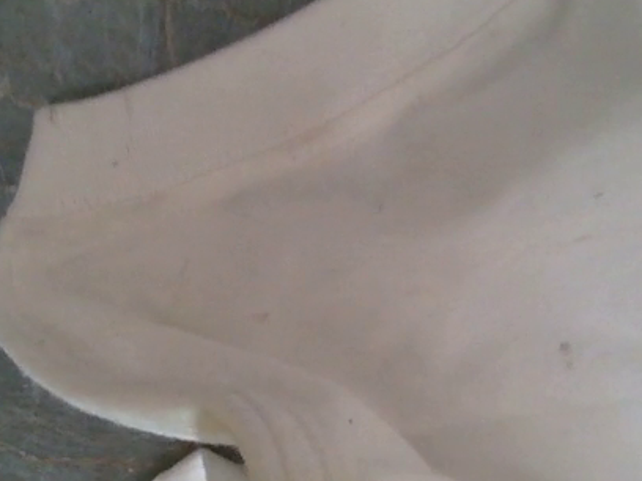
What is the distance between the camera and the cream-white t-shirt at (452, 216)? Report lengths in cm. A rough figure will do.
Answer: 15 centimeters
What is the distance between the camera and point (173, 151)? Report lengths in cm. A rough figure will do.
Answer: 13 centimeters
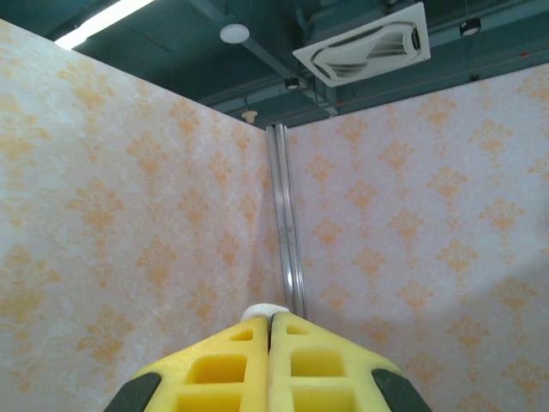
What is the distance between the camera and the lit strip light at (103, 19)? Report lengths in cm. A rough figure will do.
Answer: 184 centimeters
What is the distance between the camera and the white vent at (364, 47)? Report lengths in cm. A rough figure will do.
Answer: 268 centimeters
